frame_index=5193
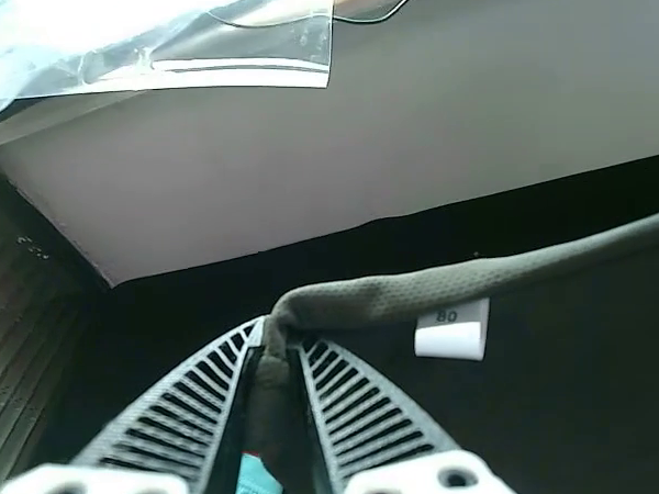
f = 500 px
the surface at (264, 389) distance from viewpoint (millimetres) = 117
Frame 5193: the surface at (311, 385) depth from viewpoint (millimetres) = 102
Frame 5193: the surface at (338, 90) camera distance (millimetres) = 513
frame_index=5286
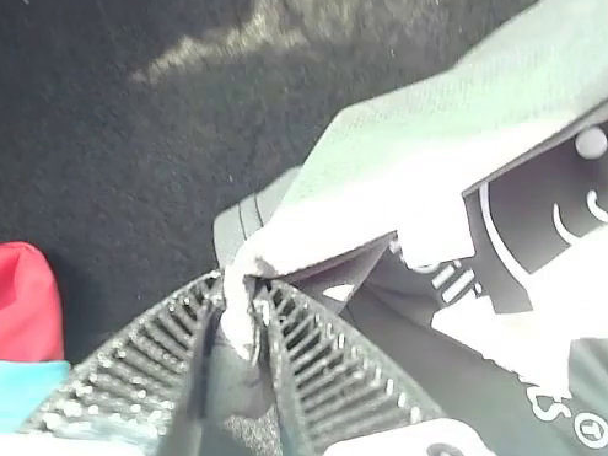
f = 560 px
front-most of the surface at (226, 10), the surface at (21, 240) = surface at (226, 10)
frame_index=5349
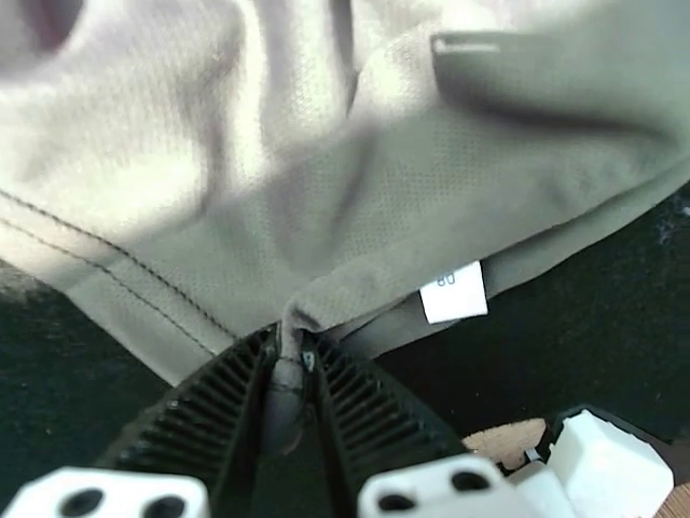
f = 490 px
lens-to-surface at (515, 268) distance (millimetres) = 134
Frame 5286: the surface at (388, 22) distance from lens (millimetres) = 194
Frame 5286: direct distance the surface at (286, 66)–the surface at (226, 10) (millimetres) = 30
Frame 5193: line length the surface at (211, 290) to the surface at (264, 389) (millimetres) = 514
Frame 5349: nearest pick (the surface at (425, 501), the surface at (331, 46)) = surface at (425, 501)
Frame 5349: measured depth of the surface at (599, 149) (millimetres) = 120
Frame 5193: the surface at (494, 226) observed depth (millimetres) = 526
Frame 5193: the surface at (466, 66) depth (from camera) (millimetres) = 483
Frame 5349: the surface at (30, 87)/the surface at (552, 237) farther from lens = surface at (552, 237)
